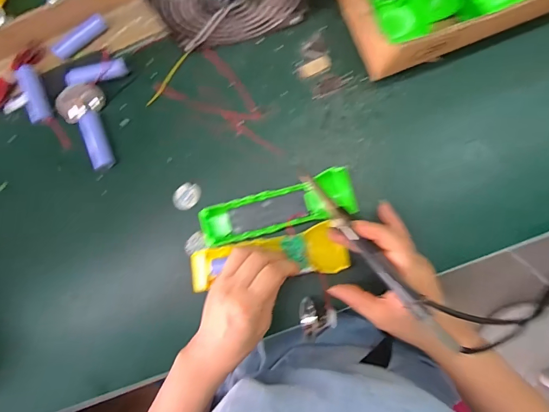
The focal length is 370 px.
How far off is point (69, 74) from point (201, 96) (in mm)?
154

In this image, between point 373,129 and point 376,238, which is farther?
point 373,129

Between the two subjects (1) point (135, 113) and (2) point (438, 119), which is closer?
(2) point (438, 119)

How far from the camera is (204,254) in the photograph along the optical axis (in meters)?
0.407

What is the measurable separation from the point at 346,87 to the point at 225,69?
0.142m

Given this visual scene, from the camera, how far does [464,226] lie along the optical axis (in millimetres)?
385

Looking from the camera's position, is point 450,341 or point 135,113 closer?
point 450,341

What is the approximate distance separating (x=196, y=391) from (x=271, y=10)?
378 mm

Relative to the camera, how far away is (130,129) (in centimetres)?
44.3

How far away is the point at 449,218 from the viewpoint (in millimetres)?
387

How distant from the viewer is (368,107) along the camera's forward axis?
40.6cm

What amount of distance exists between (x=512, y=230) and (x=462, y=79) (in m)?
0.170

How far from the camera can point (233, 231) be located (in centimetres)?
40.3

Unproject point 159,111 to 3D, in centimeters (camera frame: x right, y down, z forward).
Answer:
(-13.6, -11.2, 44.2)

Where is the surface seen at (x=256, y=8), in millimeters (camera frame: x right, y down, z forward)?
(-18, -199, 373)

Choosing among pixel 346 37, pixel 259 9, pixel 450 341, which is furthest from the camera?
pixel 346 37

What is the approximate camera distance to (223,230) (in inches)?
15.85

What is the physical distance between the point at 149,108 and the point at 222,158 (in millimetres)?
110

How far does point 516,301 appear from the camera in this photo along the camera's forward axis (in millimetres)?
977

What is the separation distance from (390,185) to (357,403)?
0.221 m

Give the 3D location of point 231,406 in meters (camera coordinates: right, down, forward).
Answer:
(-0.032, 0.150, 0.277)

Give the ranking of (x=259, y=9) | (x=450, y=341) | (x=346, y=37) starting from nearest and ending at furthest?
(x=450, y=341) < (x=259, y=9) < (x=346, y=37)

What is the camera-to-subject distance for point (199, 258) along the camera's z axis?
404 millimetres
